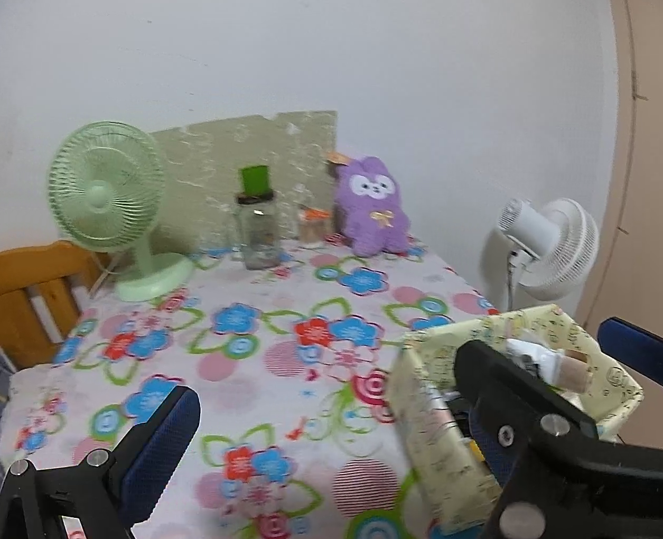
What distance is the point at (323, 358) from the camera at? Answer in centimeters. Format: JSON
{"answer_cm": 38.4}
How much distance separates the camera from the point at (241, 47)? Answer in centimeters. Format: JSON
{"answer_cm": 53.4}
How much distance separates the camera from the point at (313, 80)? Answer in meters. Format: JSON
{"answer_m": 0.603}
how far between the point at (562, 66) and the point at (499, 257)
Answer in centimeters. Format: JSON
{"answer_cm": 68.3}
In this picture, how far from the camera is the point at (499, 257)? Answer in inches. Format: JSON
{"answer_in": 36.3}
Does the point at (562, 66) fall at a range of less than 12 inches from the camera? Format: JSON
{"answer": false}
